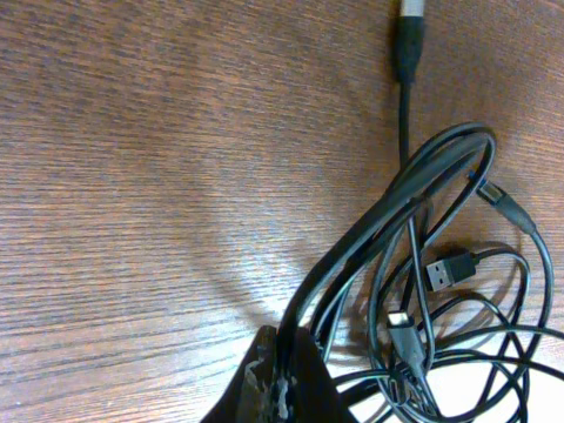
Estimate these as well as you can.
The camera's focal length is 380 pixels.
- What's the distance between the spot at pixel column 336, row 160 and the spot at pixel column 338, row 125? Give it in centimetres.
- 1.3 cm
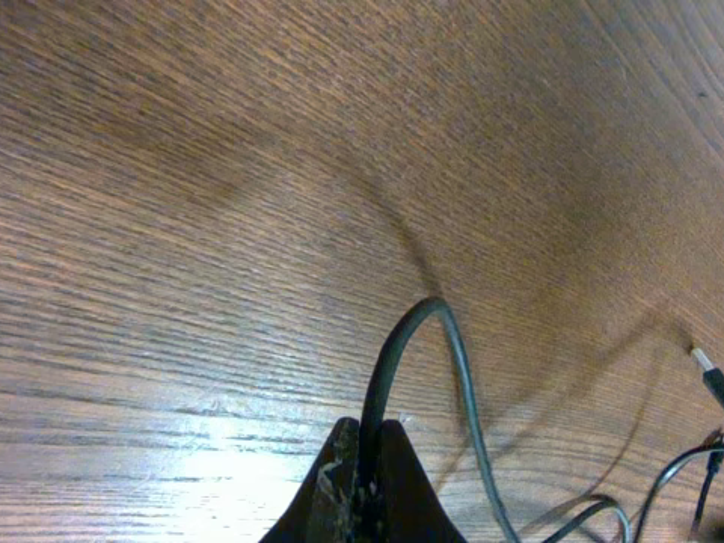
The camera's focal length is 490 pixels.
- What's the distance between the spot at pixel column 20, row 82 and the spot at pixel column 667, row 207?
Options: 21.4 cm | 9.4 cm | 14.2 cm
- 21.4 cm
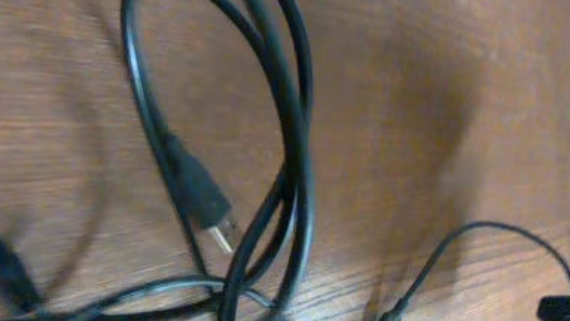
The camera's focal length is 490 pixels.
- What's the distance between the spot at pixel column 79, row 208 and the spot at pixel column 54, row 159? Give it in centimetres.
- 1.8 cm
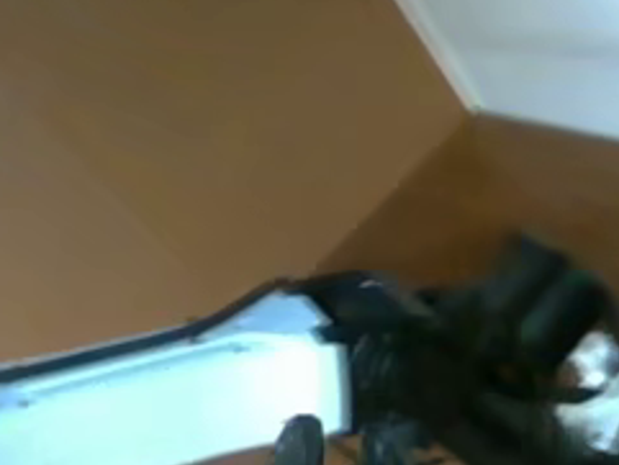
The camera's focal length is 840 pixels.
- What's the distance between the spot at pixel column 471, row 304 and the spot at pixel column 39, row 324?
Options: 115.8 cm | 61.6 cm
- 61.6 cm
